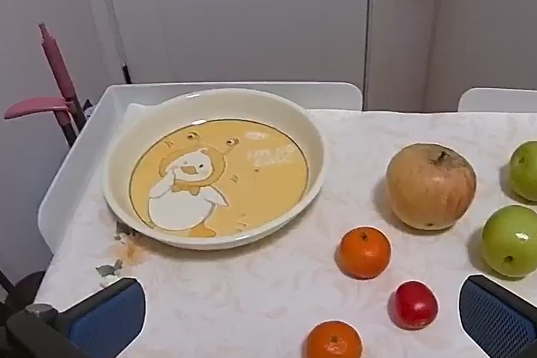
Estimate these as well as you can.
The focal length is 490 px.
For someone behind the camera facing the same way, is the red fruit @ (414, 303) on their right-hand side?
Yes.
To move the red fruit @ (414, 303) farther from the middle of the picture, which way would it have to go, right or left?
Right.
